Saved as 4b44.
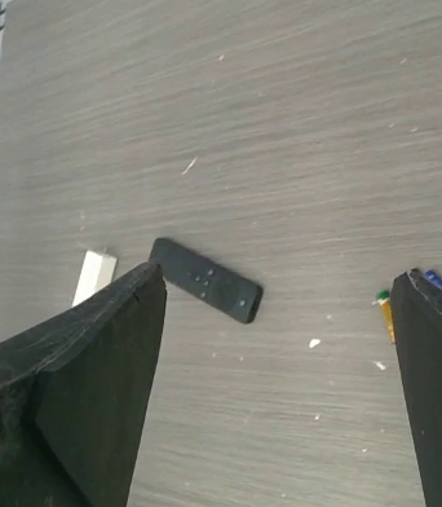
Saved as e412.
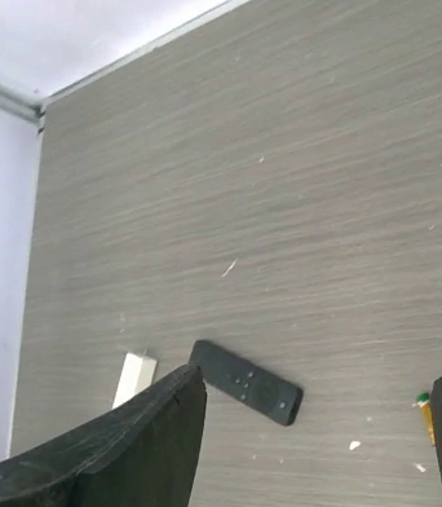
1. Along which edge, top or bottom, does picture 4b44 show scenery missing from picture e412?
bottom
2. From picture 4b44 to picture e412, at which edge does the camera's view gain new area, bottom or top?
top
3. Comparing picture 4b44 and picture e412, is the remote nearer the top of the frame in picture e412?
no
